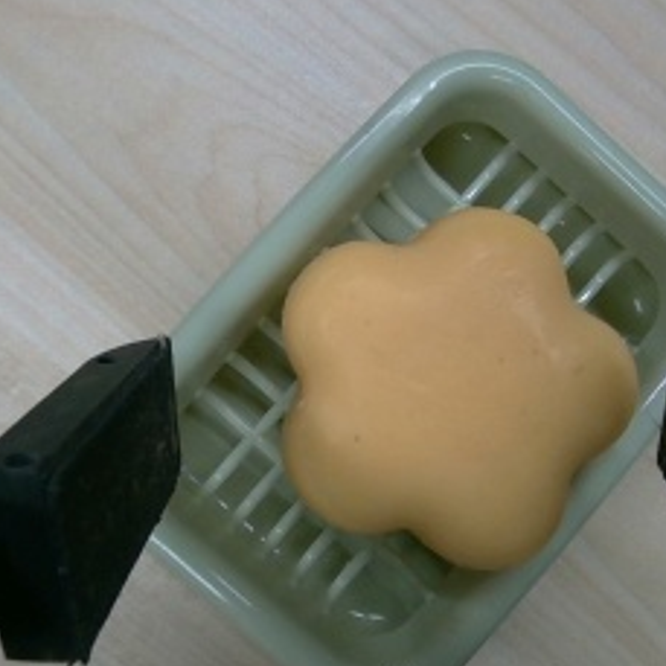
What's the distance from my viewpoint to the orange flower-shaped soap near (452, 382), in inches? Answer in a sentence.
The range from the camera to the orange flower-shaped soap near (452, 382) is 4.1 inches.
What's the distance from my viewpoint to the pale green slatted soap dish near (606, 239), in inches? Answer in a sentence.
The range from the camera to the pale green slatted soap dish near (606, 239) is 5.6 inches.
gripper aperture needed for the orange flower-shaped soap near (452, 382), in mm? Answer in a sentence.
For the orange flower-shaped soap near (452, 382), the width is 60 millimeters.
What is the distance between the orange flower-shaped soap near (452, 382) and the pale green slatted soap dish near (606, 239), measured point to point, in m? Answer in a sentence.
Taking depth into account, the orange flower-shaped soap near (452, 382) and the pale green slatted soap dish near (606, 239) are 0.062 meters apart.
